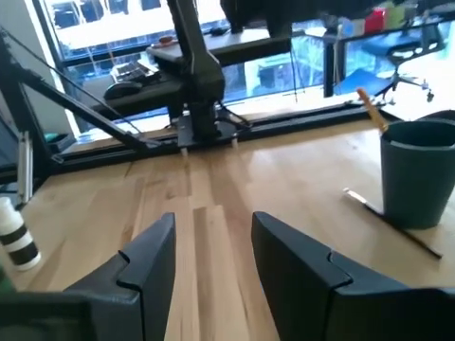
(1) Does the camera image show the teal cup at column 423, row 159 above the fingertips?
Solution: yep
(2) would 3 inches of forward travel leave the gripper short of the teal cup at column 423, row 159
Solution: yep
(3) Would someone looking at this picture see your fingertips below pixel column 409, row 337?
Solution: nope
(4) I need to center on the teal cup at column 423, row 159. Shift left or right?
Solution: right
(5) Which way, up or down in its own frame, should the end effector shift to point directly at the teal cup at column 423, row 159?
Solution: down
